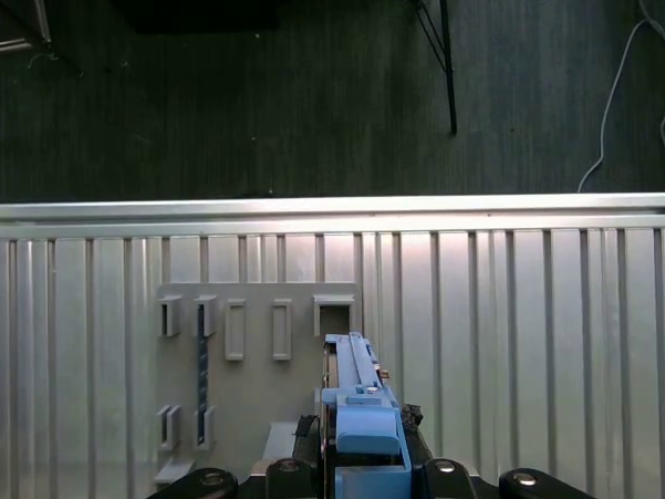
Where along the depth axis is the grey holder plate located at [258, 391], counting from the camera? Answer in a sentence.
The camera sees the grey holder plate located at [258, 391] at a depth of 43.7 cm.

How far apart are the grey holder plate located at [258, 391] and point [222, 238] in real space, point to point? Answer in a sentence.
The Euclidean distance from the grey holder plate located at [258, 391] to point [222, 238] measures 15.8 cm.

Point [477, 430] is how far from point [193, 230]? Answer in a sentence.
The direct distance between point [193, 230] and point [477, 430] works out to 35.9 cm.

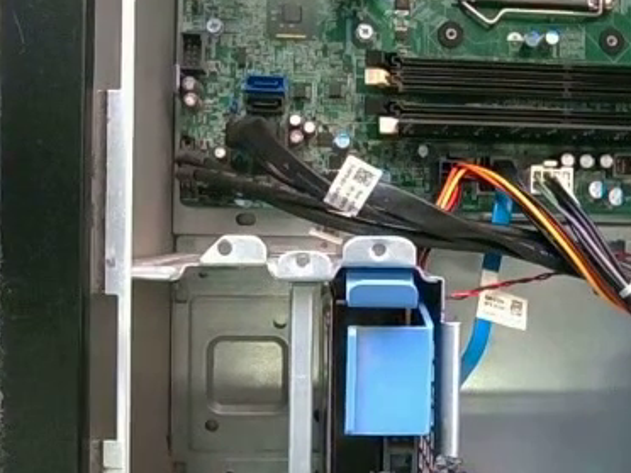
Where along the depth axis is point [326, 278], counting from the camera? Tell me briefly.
The camera sees point [326, 278] at a depth of 15.9 cm.

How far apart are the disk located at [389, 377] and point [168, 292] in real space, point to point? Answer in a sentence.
The Euclidean distance from the disk located at [389, 377] to point [168, 292] measures 17.3 cm.

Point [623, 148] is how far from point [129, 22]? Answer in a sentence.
The direct distance between point [129, 22] and point [623, 148] works out to 23.2 cm.

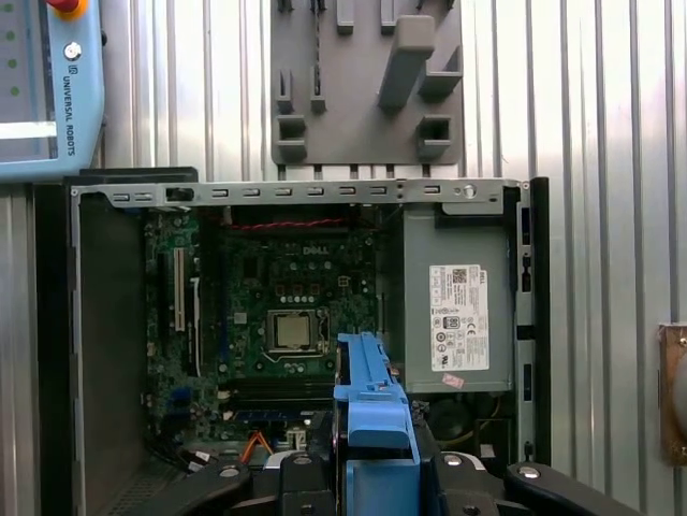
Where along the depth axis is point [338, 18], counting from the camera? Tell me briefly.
The camera sees point [338, 18] at a depth of 44.7 cm.

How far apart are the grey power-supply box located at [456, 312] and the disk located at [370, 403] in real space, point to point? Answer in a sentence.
The Euclidean distance from the grey power-supply box located at [456, 312] to the disk located at [370, 403] measures 19.1 cm.

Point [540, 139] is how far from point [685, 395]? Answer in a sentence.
The direct distance between point [685, 395] and point [540, 139] works out to 31.6 cm.

